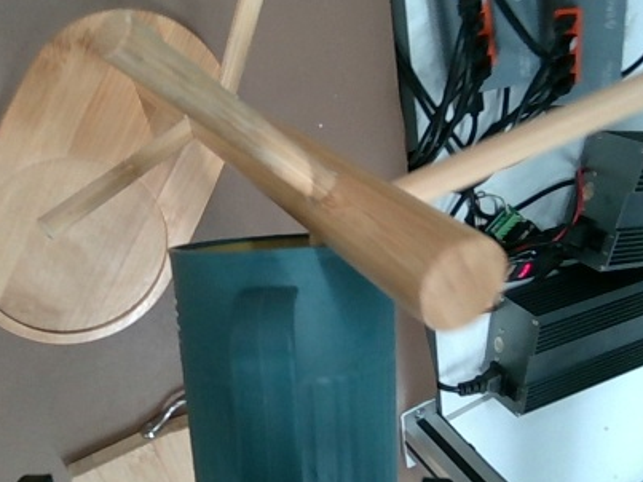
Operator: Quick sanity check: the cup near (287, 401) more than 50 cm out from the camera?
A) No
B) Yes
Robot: A
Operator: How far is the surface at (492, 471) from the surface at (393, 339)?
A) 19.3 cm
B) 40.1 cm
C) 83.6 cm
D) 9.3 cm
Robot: B
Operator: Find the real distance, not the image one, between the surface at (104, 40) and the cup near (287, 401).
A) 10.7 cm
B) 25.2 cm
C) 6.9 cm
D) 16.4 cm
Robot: B
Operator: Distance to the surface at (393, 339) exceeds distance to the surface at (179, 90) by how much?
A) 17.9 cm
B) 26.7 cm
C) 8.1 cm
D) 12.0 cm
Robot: C
